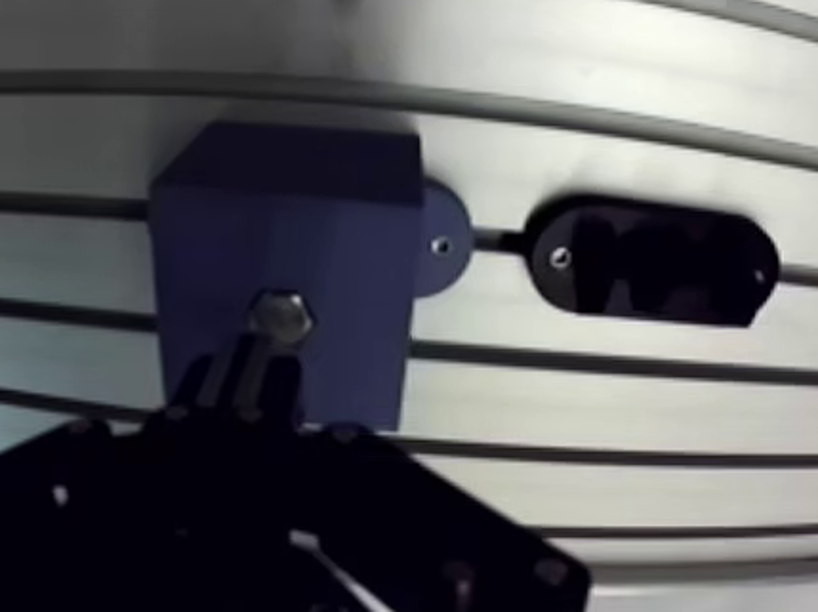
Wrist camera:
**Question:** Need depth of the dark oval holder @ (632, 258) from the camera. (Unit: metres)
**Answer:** 0.253

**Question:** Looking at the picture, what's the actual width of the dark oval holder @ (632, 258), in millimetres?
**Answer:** 41

